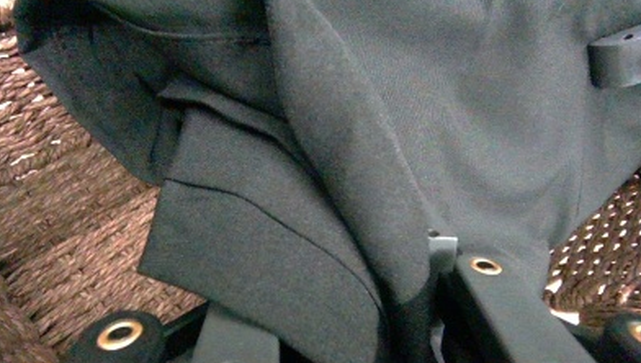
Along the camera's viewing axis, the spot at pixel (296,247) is 68 millimetres out.
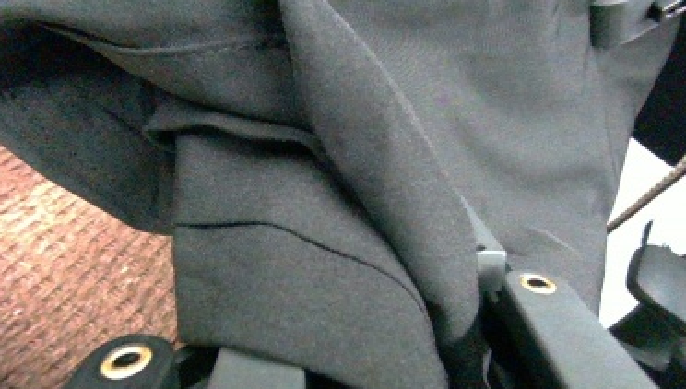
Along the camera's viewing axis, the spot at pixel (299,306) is 63 millimetres out.
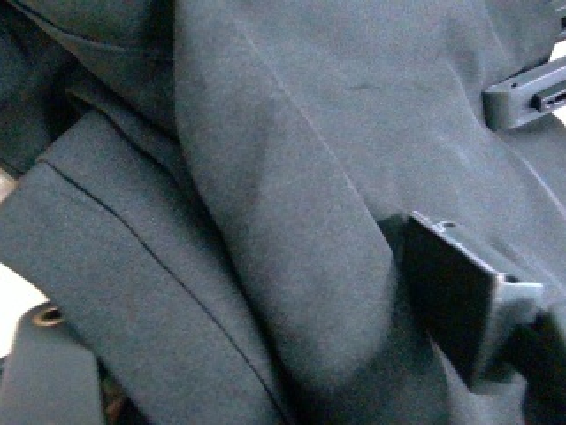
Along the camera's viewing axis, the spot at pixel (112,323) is 65 millimetres out.
